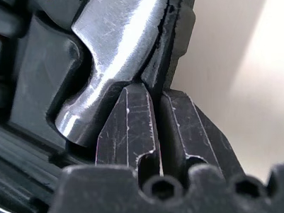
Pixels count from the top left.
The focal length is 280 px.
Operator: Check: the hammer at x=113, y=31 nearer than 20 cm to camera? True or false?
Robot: True.
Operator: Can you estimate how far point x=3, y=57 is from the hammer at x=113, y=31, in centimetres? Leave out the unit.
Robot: 5.8
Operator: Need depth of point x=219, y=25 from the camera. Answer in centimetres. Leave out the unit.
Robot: 13.2
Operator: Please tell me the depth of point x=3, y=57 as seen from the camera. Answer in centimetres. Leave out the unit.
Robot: 12.3
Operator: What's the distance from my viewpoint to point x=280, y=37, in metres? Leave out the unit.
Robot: 0.123
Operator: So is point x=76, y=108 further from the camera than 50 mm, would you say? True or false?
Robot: True.
